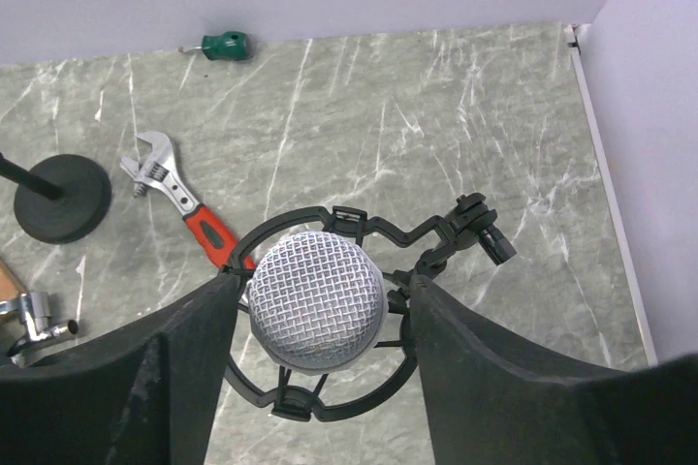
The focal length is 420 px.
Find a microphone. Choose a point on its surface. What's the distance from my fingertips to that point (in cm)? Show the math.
Where the fingertips would meet: pixel (321, 283), depth ≈ 14.9 cm
Microphone: pixel (314, 295), depth ≈ 12.7 cm
Forward = object depth - fingertip depth = 12.7 - 14.9 = -2.2 cm
Right of the fingertips ≈ -0.1 cm
Down from the fingertips ≈ 0.1 cm
Straight-line distance = √(forward² + right² + down²) = √((-2.2)² + (-0.1)² + 0.1²) = 2.2 cm
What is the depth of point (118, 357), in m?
0.075
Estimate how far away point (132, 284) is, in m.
0.468
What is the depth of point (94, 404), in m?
0.065
